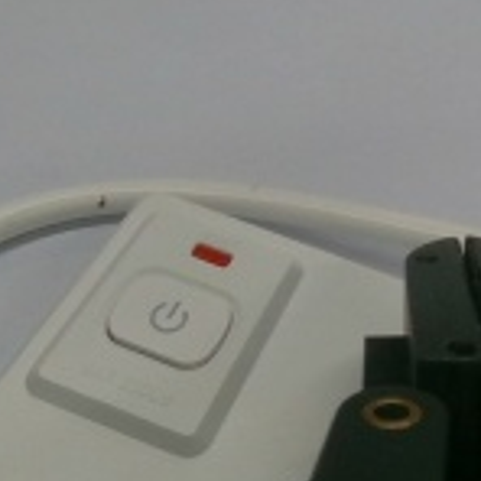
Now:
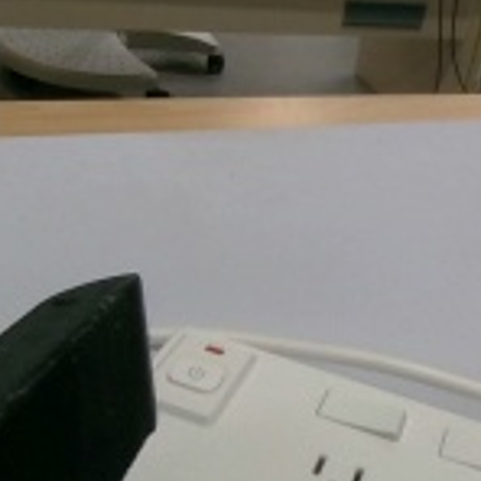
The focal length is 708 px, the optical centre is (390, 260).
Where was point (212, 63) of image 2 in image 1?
out of view
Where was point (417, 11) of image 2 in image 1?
out of view
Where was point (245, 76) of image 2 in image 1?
out of view
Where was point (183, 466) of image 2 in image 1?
out of view
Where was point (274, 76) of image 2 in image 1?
out of view
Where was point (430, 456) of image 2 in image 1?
out of view
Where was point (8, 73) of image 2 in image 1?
out of view
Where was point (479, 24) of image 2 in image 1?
out of view
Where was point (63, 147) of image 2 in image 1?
out of view
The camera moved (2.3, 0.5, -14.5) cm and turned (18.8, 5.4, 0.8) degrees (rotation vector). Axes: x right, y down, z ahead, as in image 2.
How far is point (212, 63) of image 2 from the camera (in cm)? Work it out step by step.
In image 1: out of view, so can't triangulate
Depth ≈ 208.5 cm
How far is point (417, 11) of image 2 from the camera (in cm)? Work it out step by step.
In image 1: out of view, so can't triangulate
Depth ≈ 162.4 cm
